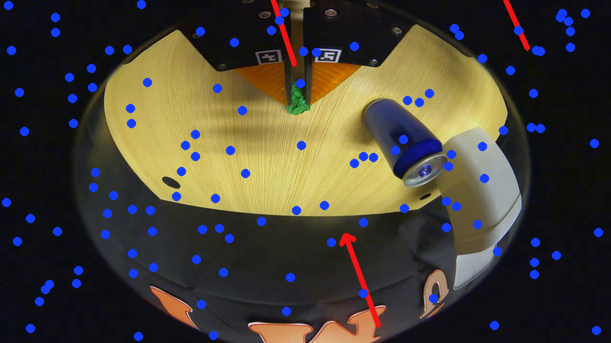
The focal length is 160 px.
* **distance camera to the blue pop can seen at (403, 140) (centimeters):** 11.4
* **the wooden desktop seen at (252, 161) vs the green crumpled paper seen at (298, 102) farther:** wooden desktop
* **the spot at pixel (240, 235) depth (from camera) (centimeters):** 33.5
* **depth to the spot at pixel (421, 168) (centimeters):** 10.3
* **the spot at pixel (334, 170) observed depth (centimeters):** 27.3
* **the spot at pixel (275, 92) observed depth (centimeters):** 11.5
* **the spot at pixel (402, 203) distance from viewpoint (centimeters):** 45.8
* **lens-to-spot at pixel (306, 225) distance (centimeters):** 40.7
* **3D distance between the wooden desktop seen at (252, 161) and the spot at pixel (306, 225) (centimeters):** 27.5
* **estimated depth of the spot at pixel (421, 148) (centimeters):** 9.9
